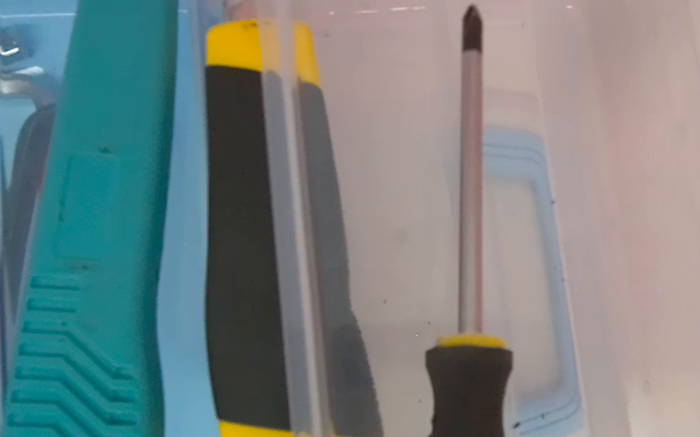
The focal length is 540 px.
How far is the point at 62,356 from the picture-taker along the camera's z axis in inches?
5.55

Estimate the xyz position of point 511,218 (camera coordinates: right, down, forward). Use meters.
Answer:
(0.073, 0.000, 0.234)

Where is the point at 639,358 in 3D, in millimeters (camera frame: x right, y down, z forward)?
(130, 58, 216)

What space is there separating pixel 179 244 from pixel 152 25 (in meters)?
0.056

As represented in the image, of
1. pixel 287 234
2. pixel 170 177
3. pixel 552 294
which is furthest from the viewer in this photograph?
pixel 552 294

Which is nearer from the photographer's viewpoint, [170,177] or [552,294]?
[170,177]

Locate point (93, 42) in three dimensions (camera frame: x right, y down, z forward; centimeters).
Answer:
(-6.5, -4.2, 16.6)

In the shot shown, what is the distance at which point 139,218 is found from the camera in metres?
0.151

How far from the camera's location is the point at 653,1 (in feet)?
0.841

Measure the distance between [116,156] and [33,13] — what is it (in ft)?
0.442

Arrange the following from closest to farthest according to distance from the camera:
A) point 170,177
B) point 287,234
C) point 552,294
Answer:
1. point 287,234
2. point 170,177
3. point 552,294

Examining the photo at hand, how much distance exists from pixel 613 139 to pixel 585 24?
0.056 m

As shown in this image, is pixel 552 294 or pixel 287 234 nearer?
pixel 287 234

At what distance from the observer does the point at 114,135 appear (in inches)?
6.16

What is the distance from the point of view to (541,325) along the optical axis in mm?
222

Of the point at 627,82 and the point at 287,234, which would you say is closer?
the point at 287,234

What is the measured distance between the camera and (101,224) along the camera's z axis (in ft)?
0.490

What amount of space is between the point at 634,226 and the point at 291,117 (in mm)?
167

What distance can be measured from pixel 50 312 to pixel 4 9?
160 mm

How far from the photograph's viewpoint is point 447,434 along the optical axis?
8.9 cm

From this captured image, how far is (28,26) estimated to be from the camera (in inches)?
10.14

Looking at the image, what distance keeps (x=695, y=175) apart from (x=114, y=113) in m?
0.236

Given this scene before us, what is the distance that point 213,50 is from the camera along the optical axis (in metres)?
0.160
